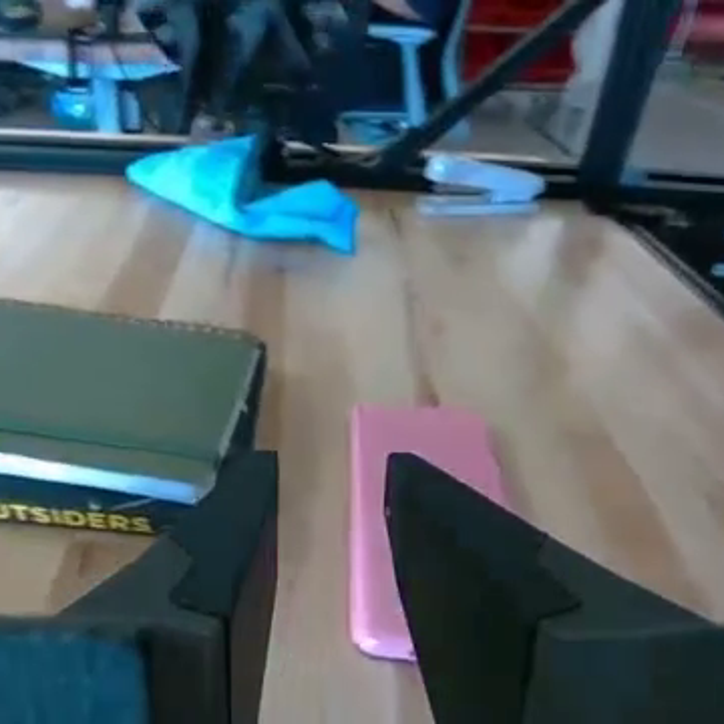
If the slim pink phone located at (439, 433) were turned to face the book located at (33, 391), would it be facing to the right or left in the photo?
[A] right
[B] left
[B] left

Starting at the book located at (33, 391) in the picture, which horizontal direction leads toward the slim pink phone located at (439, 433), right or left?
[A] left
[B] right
[B] right

